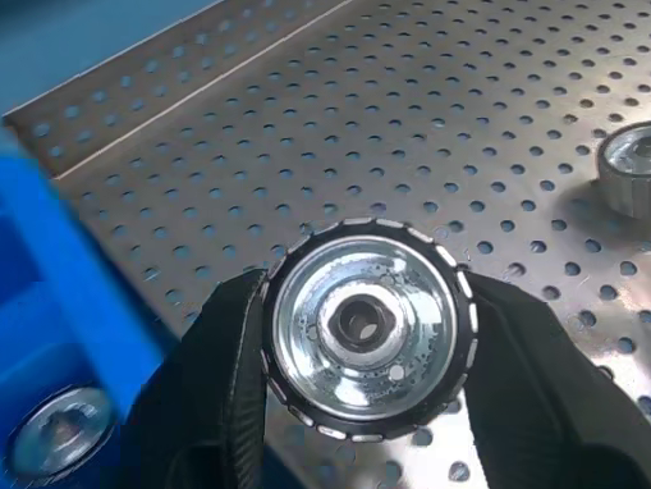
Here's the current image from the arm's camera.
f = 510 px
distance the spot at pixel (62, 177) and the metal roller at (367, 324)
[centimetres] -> 23.1 centimetres
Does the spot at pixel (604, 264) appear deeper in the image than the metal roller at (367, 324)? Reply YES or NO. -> YES
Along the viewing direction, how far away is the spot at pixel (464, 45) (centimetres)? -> 29.8 centimetres
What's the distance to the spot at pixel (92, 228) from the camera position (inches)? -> 9.5 inches
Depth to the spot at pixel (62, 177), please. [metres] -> 0.261 metres
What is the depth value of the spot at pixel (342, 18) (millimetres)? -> 317 millimetres
